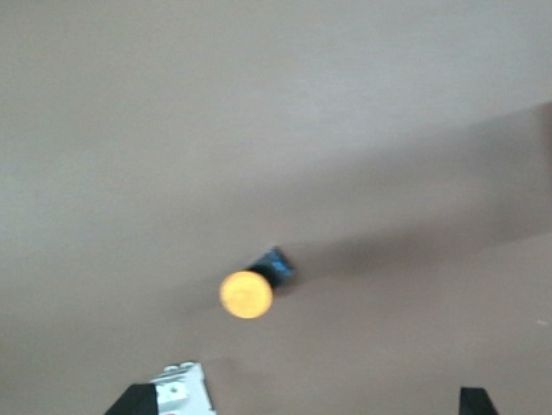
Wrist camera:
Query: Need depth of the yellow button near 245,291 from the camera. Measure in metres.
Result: 0.405
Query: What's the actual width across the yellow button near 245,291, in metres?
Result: 0.042
